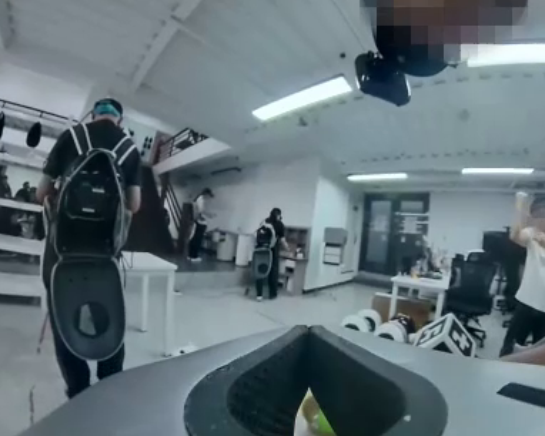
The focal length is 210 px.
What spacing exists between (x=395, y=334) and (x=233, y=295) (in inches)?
97.59

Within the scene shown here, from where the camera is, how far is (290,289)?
3.682 m

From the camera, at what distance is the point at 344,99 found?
240.3 centimetres

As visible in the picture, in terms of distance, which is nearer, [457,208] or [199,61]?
[199,61]

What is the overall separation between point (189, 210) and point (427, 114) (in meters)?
5.011

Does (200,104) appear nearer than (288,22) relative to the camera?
No

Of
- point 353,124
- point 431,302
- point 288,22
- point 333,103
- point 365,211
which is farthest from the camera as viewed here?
point 365,211

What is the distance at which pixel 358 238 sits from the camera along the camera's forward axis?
5329mm

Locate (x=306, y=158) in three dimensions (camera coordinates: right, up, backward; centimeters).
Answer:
(67.0, 121.8, -428.7)

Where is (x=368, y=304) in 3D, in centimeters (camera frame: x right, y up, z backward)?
(168.7, -155.4, -344.5)

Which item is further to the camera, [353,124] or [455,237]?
[455,237]

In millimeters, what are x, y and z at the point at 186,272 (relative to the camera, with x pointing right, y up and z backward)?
(-1379, -862, -3311)

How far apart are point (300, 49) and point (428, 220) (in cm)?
447.2

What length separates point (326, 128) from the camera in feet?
10.552

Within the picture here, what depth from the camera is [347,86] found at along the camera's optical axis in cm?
164.0

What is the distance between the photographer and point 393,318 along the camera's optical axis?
5.960 feet

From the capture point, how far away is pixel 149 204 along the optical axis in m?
5.975

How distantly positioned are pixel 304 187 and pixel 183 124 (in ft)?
8.041

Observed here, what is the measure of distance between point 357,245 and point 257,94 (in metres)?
4.285

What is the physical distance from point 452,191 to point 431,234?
112.3 cm

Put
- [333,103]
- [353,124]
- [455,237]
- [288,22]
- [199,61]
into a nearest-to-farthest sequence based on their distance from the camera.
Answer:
[288,22] < [199,61] < [333,103] < [353,124] < [455,237]

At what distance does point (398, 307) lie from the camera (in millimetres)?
2001

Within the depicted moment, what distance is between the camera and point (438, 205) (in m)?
4.088
